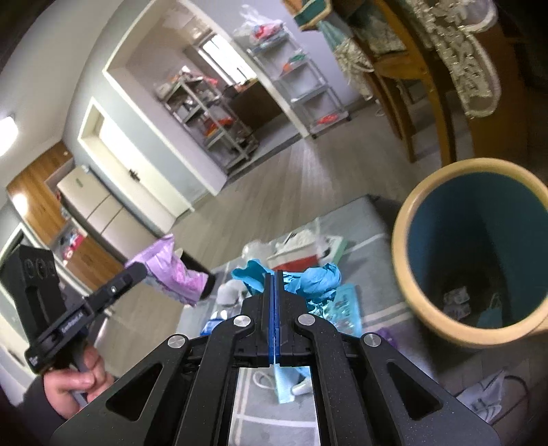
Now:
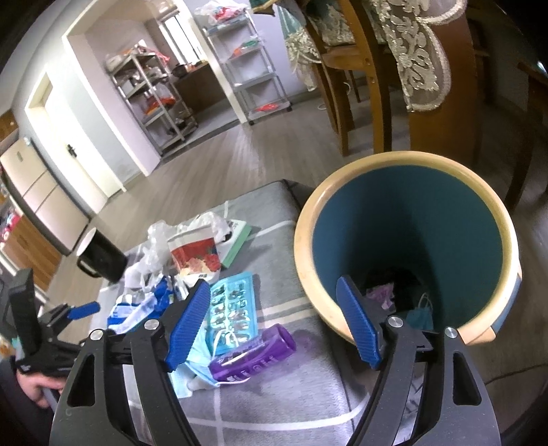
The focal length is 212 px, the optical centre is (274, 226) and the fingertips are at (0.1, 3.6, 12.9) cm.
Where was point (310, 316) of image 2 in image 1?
[408, 318]
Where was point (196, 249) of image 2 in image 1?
[300, 266]
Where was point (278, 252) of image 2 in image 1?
[376, 263]
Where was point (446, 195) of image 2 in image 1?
[512, 197]
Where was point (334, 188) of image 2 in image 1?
[419, 200]
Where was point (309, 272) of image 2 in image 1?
[409, 279]
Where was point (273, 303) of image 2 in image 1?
[375, 310]
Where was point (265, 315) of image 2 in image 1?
[369, 320]
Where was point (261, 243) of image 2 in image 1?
[358, 256]
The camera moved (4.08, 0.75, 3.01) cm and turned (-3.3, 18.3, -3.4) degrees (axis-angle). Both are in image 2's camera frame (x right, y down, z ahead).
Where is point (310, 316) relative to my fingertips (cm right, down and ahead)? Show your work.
In image 1: (408, 318)
Lens distortion: too large to triangulate
Depth ≈ 19.2 cm
Right of the camera ≈ 3.5 cm
Down from the camera ≈ 8.8 cm
Offset = (right, down, depth) - fingertips = (3.5, 8.8, 19.2) - (0.1, 3.6, 12.9) = (3.4, 5.2, 6.3) cm
Between the fingers? no
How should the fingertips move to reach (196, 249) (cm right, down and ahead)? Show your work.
In image 1: (300, 266)
Lens distortion: too large to triangulate
Depth ≈ 26.0 cm
Right of the camera ≈ -10.2 cm
Down from the camera ≈ 3.0 cm
Offset = (right, down, depth) - fingertips = (-10.2, 3.0, 26.0) - (0.1, 3.6, 12.9) = (-10.3, -0.6, 13.1) cm
Between the fingers? no
